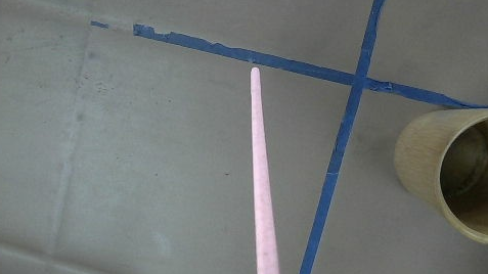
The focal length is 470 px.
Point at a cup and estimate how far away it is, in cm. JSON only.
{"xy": [482, 164], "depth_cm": 39.6}
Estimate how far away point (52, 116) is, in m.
0.455
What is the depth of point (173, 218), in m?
0.451
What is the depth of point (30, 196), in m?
0.469
